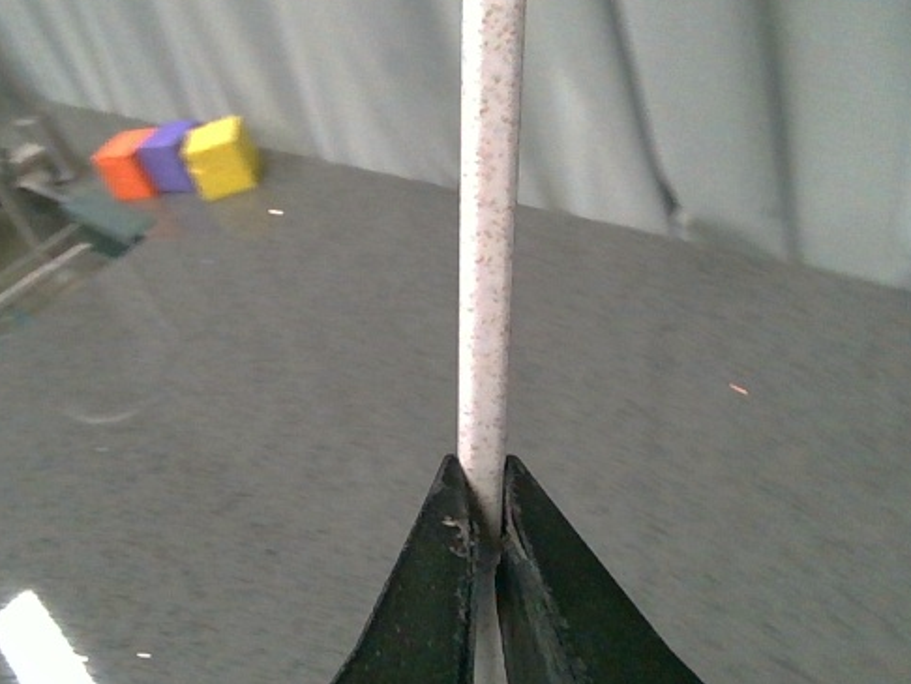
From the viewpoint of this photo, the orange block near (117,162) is 0.813 metres away.
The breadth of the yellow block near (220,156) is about 0.070 metres.
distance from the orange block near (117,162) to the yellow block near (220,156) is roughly 0.132 metres
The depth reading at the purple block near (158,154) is 0.792 metres.
